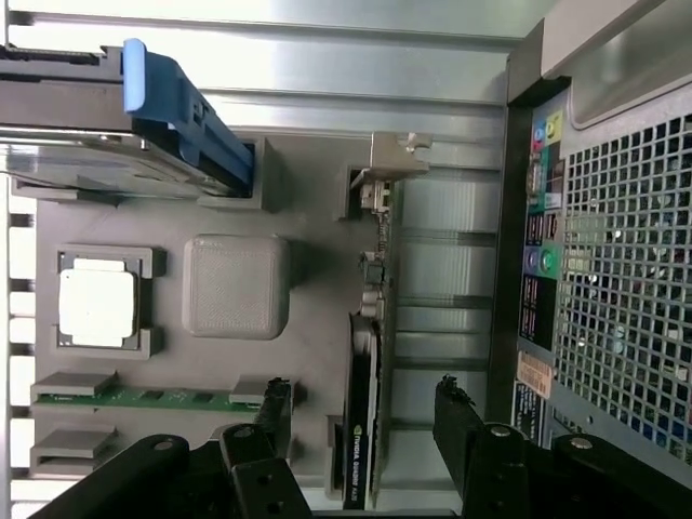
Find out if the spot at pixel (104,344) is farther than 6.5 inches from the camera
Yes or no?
Yes
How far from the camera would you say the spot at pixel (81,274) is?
About 9.4 inches
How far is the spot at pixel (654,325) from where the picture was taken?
About 5.8 inches
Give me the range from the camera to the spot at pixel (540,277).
About 9.0 inches
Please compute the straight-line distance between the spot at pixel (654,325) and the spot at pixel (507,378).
About 4.6 inches
